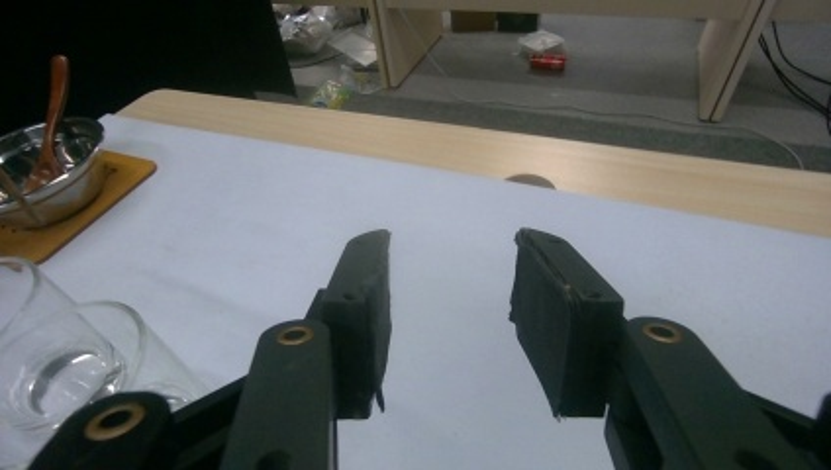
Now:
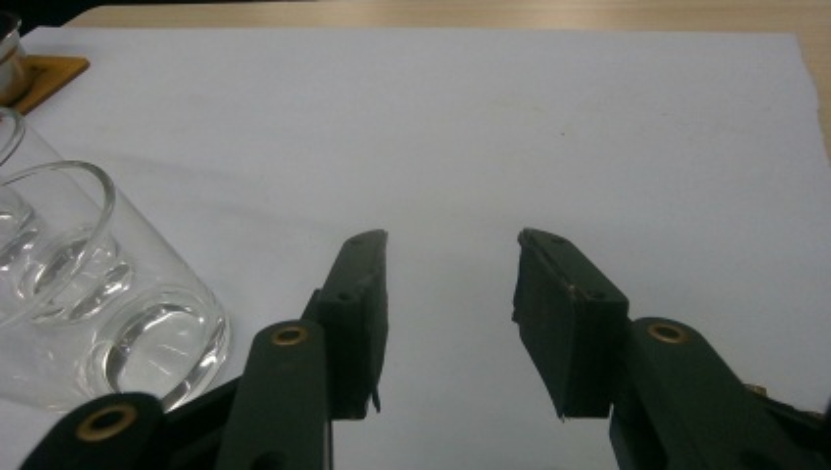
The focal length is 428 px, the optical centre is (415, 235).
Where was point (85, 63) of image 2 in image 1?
[152, 166]
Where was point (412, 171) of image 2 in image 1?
[481, 354]
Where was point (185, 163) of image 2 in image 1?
[254, 307]
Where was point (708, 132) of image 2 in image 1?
[769, 349]
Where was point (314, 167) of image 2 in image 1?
hidden
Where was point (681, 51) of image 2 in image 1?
[735, 245]
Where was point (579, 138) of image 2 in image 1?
hidden
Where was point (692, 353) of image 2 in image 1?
on the gripper
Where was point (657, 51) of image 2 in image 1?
[712, 241]
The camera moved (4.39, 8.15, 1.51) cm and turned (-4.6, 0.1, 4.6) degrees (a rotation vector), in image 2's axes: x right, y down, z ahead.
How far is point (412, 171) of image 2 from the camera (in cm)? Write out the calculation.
In image 1: (481, 354)
Lens distortion: small
Without the rotation = (481, 354) rotated by (4.6, -0.1, -4.6) degrees = (487, 312)
Disparity in y = 312 - 171 = 141 px
Pixels from centre = 312 - 235 = 77 px
Depth = (focal length × move down - pixels from centre × move ahead) / disparity = (428 × 8.15 - 77 × 1.51) / 141 = (3488.2 - 116.27) / 141 = 3371.93 / 141 = 23.9 cm
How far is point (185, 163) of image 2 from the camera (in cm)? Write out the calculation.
In image 1: (254, 307)
Lens distortion: small
Without the rotation = (254, 307) rotated by (4.6, -0.1, -4.6) degrees = (260, 285)
Disparity in y = 285 - 163 = 122 px
Pixels from centre = 285 - 235 = 50 px
Depth = (focal length × move down - pixels from centre × move ahead) / disparity = (428 × 8.15 - 50 × 1.51) / 122 = (3488.2 - 75.5) / 122 = 3412.7 / 122 = 28.0 cm
